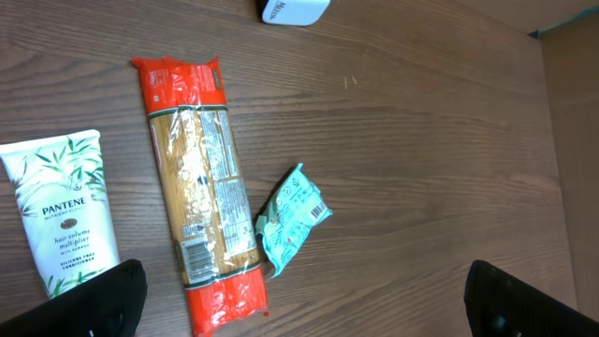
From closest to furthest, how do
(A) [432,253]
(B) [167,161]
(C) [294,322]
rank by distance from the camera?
(B) [167,161], (C) [294,322], (A) [432,253]

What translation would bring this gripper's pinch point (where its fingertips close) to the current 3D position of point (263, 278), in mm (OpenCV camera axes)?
(-41, 91, 253)

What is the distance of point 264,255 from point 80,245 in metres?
0.190

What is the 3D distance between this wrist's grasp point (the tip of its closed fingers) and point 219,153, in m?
0.254

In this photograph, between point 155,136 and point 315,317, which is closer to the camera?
point 155,136

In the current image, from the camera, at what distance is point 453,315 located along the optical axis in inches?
20.89

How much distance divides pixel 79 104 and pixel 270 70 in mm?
221

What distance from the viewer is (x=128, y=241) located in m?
0.307

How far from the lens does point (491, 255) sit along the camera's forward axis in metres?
0.606

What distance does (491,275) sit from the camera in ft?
0.263

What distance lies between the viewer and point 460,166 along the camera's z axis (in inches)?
23.14

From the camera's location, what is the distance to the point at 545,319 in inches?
2.50

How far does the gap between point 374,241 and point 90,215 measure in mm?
365

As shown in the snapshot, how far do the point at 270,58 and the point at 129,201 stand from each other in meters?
0.249

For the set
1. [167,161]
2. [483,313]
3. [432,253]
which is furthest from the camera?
[432,253]

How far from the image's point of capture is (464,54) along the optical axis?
64.2cm

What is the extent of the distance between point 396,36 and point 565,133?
0.600 metres

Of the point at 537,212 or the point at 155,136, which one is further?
the point at 537,212

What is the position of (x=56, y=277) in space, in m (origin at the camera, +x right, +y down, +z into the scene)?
(-0.206, 0.091, 0.254)

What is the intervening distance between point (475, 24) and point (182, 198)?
2.389 ft

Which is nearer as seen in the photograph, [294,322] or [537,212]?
[294,322]

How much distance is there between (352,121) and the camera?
46.8 cm

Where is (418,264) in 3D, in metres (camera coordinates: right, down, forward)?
(0.197, 0.158, 0.503)

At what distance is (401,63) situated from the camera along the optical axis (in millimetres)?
541

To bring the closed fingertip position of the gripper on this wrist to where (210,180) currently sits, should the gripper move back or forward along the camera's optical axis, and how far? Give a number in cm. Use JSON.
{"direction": "forward", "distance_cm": 22.6}

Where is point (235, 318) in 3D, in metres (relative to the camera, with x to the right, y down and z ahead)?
(-0.069, 0.159, 0.321)

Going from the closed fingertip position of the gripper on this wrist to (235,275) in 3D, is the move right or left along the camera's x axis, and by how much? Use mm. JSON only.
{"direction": "left", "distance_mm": 68}
